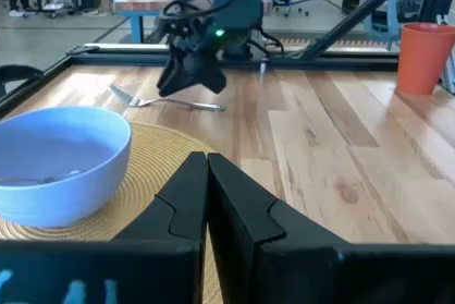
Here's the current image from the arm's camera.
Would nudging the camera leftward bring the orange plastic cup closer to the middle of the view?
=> no
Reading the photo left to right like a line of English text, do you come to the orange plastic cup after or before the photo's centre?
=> after
